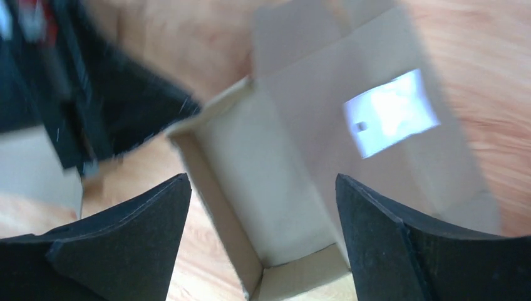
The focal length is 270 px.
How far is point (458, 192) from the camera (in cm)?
23.6
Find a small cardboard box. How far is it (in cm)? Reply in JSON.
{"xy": [266, 145], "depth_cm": 27.0}
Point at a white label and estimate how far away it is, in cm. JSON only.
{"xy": [389, 114], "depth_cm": 23.7}
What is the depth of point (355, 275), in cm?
11.6
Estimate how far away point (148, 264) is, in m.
0.098
